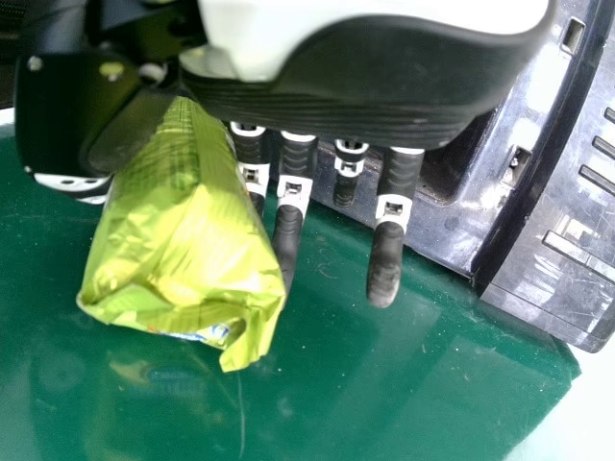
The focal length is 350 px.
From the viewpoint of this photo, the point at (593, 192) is 15.4 centimetres away.
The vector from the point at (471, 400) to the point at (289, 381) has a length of 7.6 centimetres.
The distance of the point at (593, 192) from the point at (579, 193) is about 0.8 centimetres.
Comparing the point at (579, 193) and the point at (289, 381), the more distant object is the point at (579, 193).
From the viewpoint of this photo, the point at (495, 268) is 18.5 centimetres away.
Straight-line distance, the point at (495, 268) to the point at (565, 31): 15.5 centimetres.
